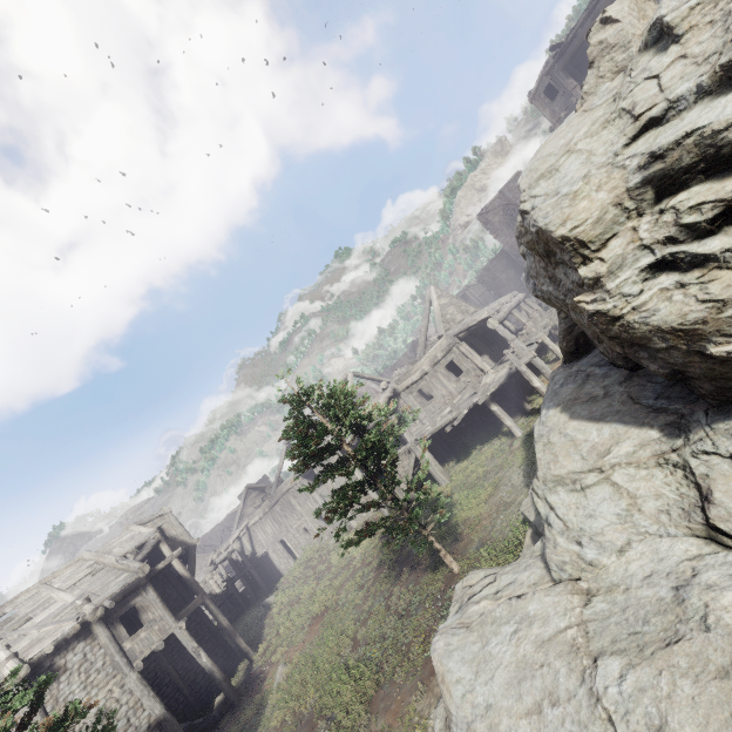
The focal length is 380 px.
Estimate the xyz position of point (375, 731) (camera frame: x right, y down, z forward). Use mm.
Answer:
(233, 8380, 8542)

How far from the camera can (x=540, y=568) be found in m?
6.37

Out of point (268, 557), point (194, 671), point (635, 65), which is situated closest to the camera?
point (635, 65)

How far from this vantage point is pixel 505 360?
2054 centimetres

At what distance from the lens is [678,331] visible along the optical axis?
3.96 meters

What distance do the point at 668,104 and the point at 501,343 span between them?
2007cm

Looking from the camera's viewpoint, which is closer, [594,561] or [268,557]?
[594,561]

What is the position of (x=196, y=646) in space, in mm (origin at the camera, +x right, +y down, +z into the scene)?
(-7744, 12866, 17110)

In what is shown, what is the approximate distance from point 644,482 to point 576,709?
9.47 feet

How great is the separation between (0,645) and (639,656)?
2213 cm

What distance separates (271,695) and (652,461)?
1617cm

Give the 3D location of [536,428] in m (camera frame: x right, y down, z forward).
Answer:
(3.31, 1.22, 7.26)

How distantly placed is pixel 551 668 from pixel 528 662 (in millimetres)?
350

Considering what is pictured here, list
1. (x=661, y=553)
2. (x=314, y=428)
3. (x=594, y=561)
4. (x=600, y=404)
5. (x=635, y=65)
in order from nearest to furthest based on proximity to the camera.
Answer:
(x=635, y=65) → (x=661, y=553) → (x=594, y=561) → (x=600, y=404) → (x=314, y=428)

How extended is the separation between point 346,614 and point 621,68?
18.0 meters

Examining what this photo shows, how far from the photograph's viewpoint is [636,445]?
533 cm

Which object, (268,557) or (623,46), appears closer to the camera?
(623,46)

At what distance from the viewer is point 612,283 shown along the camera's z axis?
4.29 metres

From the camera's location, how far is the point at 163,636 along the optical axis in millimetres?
16683

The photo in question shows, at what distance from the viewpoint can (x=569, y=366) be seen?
308 inches

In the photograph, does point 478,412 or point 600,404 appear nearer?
point 600,404

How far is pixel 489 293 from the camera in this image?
6876 centimetres

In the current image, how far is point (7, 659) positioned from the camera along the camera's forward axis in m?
13.7
